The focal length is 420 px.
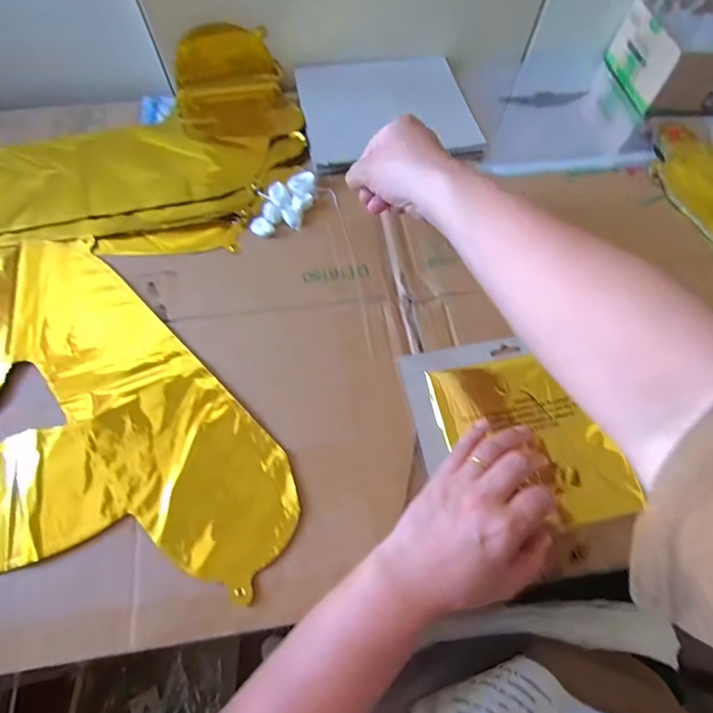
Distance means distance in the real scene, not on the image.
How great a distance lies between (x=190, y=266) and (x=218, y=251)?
0.031 metres

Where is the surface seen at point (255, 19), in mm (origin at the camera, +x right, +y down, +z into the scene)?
(-154, -515, 637)

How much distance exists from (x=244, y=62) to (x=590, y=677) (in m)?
0.731

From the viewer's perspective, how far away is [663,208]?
45.8 cm

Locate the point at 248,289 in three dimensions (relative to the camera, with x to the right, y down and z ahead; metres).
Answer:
(-0.103, -0.064, 0.399)

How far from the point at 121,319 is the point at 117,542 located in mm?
187

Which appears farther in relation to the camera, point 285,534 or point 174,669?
point 174,669

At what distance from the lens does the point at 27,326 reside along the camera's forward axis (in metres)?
0.371

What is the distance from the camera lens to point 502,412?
34.8 centimetres

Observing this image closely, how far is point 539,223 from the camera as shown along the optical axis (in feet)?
0.785

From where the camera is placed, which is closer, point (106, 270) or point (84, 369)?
point (84, 369)

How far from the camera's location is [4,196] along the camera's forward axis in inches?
17.18

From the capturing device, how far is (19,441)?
33.0 centimetres

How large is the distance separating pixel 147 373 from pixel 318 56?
59.8cm

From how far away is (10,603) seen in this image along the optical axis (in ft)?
0.961

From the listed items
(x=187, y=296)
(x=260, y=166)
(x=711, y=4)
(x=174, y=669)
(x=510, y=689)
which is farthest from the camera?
(x=174, y=669)

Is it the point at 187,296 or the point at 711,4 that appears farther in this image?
the point at 711,4

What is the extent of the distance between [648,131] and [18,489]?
743 millimetres

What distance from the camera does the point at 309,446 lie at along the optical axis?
334 mm

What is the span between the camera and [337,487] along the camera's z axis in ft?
1.073

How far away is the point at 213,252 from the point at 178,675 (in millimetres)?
782

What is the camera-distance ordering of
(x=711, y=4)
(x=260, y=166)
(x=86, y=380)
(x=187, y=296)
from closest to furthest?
(x=86, y=380) < (x=187, y=296) < (x=260, y=166) < (x=711, y=4)

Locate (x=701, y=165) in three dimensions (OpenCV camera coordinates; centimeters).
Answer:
(39.6, -22.0, 47.9)
